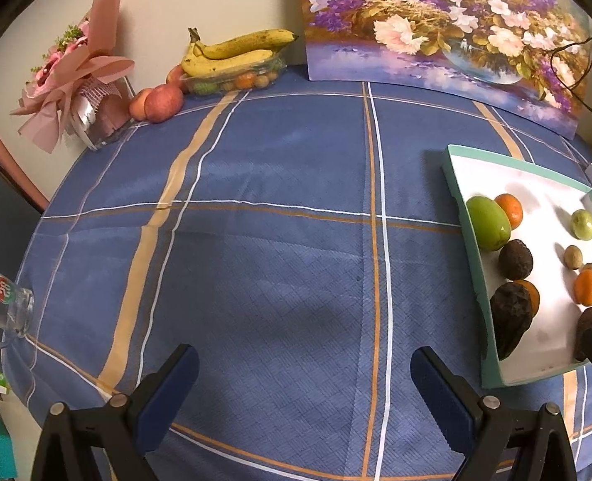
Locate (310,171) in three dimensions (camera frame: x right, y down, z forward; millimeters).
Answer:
(14, -71, 256)

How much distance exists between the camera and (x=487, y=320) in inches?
5.35

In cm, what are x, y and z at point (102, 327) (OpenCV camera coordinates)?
(-20.0, 8.2, 19.6)

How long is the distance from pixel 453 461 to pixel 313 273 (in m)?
0.188

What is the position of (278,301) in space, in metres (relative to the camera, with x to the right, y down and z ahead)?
(-0.013, 0.046, 0.189)

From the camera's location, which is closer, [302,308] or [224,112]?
[302,308]

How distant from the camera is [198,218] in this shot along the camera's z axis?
0.244m

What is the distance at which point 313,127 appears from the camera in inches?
11.66

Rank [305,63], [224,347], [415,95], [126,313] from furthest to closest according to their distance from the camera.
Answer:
[305,63] > [415,95] > [126,313] > [224,347]

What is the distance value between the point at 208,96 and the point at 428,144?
1.281 ft

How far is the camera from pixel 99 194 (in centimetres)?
31.3

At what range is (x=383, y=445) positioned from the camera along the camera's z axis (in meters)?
0.122

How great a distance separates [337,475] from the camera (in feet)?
0.375

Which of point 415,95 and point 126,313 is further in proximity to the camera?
point 415,95

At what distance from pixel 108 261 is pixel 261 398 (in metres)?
0.230

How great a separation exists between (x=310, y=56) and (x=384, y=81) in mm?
130

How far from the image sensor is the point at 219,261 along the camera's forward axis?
0.214m

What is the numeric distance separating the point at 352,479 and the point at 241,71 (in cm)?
53.2

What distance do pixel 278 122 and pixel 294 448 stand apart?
0.349m

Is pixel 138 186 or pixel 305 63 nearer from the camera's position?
pixel 138 186

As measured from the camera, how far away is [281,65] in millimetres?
382

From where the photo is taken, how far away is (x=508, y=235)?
6.28 inches

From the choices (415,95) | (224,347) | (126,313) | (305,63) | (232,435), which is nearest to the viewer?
(232,435)
